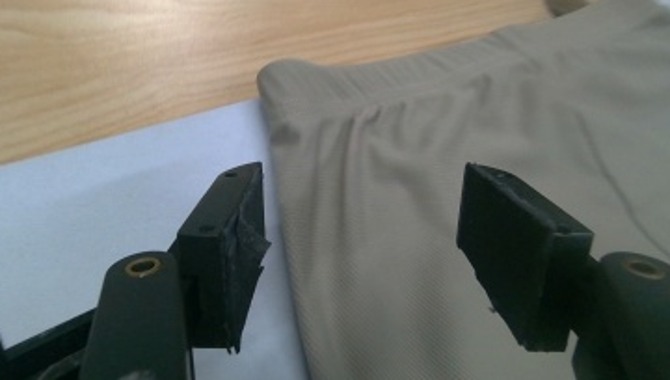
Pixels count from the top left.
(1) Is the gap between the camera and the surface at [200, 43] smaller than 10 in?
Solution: yes
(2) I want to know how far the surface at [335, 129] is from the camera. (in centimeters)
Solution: 15.9 cm
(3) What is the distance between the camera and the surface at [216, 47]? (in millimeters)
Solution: 188 mm
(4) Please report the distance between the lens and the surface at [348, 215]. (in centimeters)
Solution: 14.2 cm
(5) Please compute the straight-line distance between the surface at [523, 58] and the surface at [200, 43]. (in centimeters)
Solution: 16.6 cm
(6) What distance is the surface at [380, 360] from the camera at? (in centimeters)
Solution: 12.2 cm
